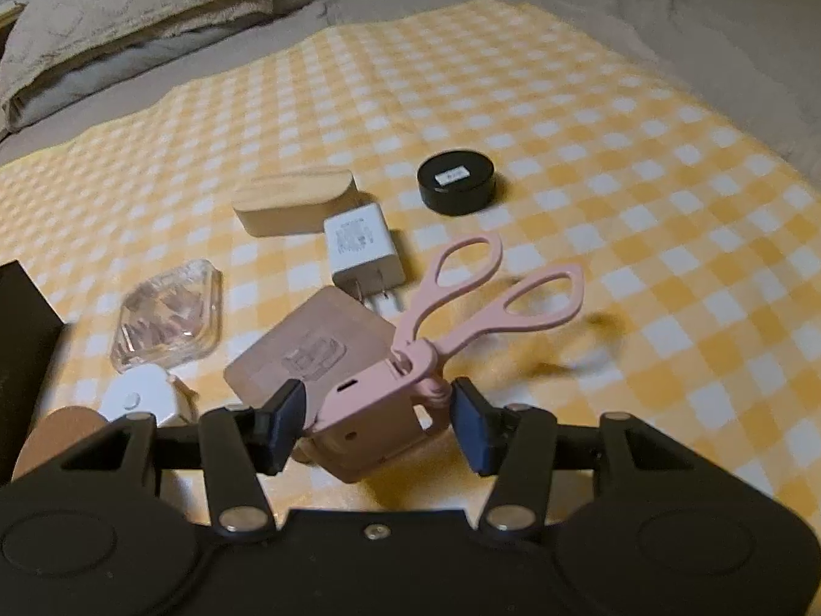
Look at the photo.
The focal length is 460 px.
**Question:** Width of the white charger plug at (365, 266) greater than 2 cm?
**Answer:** Yep.

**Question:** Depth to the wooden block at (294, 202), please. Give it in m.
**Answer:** About 0.280 m.

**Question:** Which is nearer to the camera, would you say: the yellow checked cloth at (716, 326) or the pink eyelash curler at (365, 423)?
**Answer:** The pink eyelash curler.

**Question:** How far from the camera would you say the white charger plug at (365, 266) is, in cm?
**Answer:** About 23.1 cm.

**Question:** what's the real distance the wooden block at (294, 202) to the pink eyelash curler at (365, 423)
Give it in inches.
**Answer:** About 7.2 in.

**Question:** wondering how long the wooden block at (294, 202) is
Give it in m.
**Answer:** About 0.084 m.

